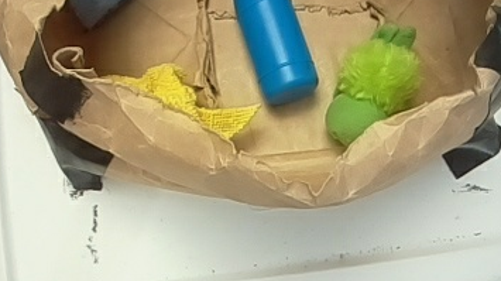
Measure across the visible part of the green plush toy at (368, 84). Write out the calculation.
True size ≈ 5.6 cm
Endpoints: (327, 110), (416, 55)
Size in pixels = √((416 - 327)² + (110 - 55)²) = 105 px
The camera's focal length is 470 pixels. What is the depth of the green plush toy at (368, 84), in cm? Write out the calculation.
Depth = focal length × true size / size in pixels = 470 × 5.6 / 105 = 25.1 cm
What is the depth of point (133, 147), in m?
0.19
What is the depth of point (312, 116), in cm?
28.6
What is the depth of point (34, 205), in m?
0.29
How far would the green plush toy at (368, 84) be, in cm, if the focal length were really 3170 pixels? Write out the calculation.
Depth = focal length × true size / size in pixels = 3170 × 5.6 / 105 = 169.1 cm
